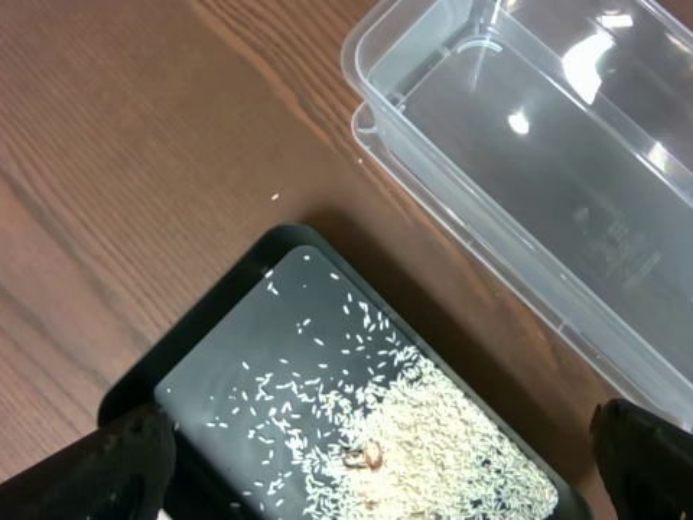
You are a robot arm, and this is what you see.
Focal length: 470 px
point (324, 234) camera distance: 33.9 centimetres
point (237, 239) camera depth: 34.7 centimetres
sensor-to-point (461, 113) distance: 33.4 centimetres
